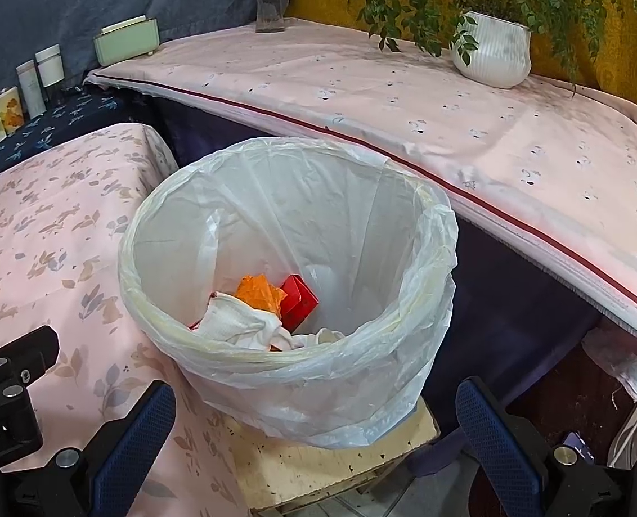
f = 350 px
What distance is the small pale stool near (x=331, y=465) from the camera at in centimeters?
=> 35.0 cm.
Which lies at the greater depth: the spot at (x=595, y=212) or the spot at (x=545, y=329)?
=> The spot at (x=545, y=329).
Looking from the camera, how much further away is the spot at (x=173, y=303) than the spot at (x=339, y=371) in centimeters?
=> 13.5 cm.
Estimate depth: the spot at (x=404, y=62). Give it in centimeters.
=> 59.3 cm.
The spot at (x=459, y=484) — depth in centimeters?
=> 72.3 cm.
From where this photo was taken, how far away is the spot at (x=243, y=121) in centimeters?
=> 41.3 cm.
